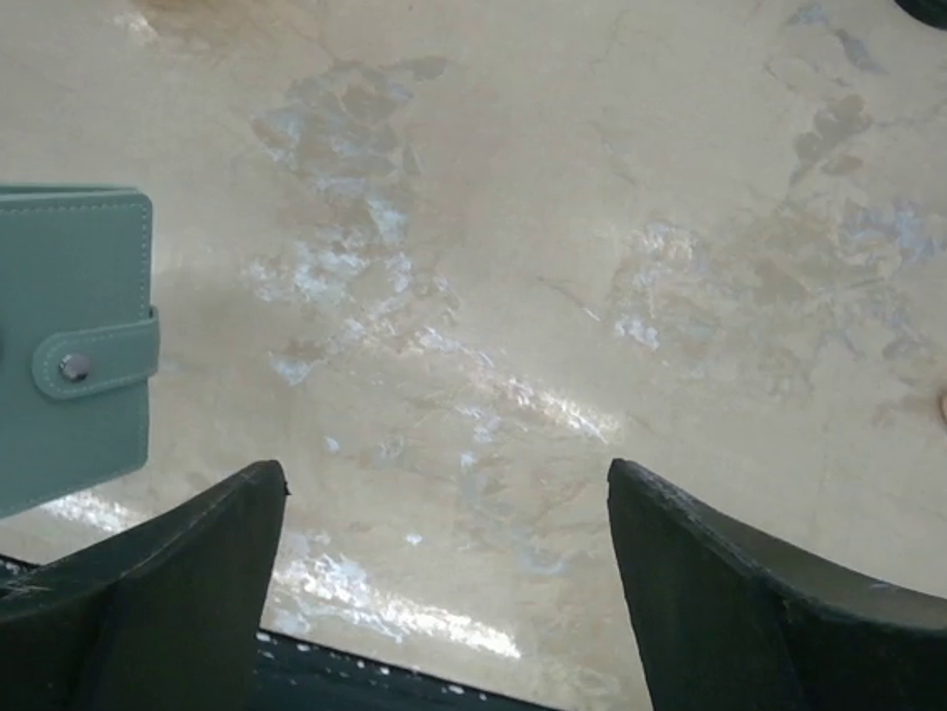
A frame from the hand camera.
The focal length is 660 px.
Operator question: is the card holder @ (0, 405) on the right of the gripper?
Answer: No.
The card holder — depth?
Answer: 7.5 inches.
